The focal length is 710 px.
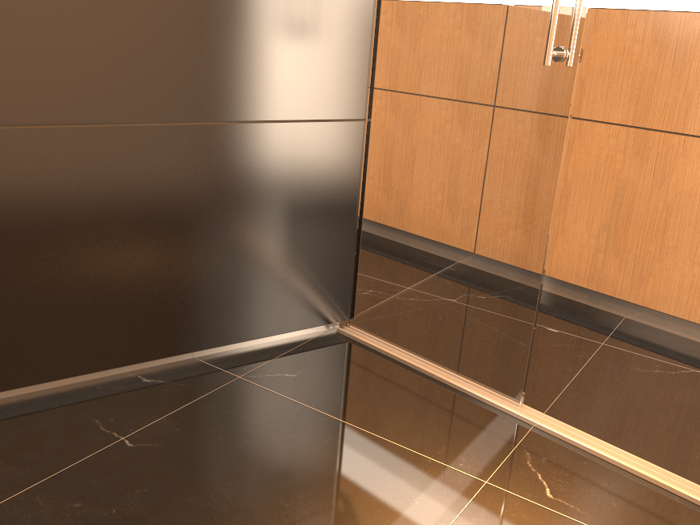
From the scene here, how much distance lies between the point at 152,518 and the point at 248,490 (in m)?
0.28

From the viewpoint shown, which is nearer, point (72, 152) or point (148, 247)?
point (72, 152)

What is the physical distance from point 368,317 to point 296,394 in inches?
23.2

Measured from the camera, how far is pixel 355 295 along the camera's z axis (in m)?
3.09

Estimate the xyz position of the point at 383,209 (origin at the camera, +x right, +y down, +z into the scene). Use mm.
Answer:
(135, -217, 2889)

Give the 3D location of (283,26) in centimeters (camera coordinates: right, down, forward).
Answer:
(-24, -85, 254)

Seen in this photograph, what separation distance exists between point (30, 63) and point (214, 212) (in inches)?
31.3

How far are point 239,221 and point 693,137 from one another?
6.67 ft

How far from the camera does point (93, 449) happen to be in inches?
85.7

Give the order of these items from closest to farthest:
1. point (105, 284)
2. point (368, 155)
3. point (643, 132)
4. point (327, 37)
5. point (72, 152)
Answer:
1. point (72, 152)
2. point (105, 284)
3. point (327, 37)
4. point (368, 155)
5. point (643, 132)

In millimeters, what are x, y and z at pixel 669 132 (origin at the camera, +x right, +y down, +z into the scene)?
(1440, -586, 3243)

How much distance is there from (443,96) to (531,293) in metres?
0.77

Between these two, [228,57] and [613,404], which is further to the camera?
[613,404]

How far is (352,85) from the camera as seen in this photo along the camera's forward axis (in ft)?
9.15

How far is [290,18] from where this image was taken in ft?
8.36

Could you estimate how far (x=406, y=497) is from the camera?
208 centimetres

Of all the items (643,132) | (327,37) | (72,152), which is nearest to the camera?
(72,152)

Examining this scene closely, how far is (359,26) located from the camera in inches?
107

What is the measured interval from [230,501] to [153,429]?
448 millimetres

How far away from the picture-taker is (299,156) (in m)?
2.75

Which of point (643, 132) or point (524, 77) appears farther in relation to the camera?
point (643, 132)

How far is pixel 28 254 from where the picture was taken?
226cm

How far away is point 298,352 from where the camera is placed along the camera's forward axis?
2.93 meters
